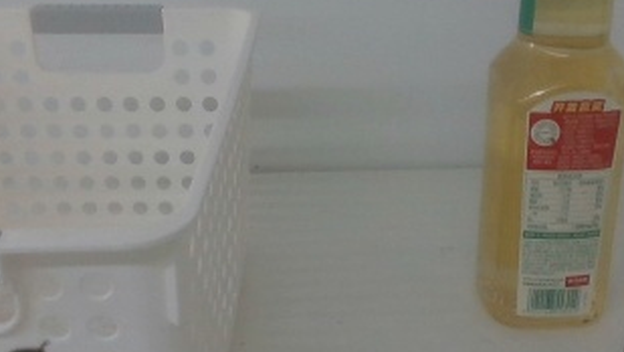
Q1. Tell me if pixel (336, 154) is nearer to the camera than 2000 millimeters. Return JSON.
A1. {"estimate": true}

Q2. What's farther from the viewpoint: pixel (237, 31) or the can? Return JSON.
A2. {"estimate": null}

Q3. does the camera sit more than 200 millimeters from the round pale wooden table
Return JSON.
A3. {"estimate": null}

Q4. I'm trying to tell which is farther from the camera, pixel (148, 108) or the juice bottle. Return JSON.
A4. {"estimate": "pixel (148, 108)"}

